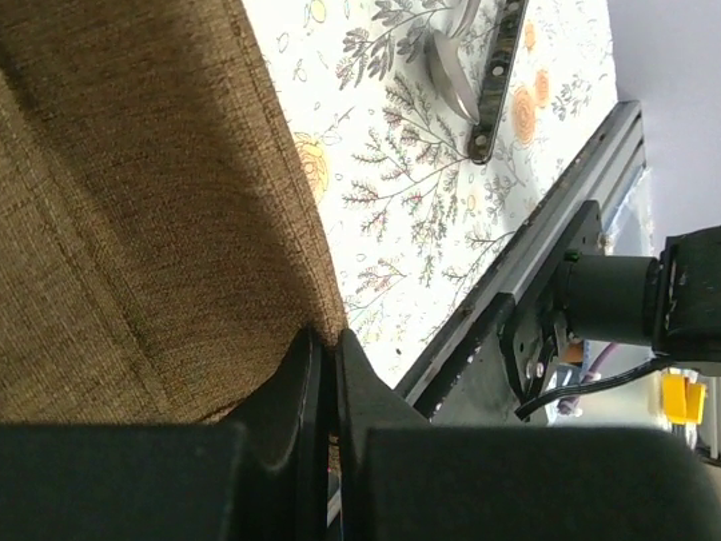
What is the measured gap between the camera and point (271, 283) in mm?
146

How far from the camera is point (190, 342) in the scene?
6.61 inches

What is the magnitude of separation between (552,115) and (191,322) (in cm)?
35.1

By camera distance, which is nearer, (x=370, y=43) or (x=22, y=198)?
(x=22, y=198)

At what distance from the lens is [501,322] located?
0.356 metres

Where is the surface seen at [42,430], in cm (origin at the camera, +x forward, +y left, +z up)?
(3.4, 1.9, -1.0)

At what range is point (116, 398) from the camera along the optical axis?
165mm

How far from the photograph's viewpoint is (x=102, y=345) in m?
0.160

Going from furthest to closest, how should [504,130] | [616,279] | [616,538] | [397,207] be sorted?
[616,279]
[504,130]
[397,207]
[616,538]

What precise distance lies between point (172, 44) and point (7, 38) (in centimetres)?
4.4

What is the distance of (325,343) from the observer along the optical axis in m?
0.130

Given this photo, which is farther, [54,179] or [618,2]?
[618,2]

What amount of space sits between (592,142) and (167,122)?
464 millimetres

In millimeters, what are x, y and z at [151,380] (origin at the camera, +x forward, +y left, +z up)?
(171, 63, -33)

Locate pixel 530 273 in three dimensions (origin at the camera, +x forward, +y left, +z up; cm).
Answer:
(39.5, -11.5, -0.2)

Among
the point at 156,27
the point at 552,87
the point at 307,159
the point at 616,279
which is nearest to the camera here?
the point at 156,27

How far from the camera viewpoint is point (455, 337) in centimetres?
32.3

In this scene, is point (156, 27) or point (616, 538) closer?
point (616, 538)

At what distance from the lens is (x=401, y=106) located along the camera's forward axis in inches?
10.65

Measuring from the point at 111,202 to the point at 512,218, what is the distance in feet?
0.921

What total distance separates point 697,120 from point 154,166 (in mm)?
634

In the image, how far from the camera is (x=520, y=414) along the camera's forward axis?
0.388 m

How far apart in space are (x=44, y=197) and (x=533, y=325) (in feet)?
1.031
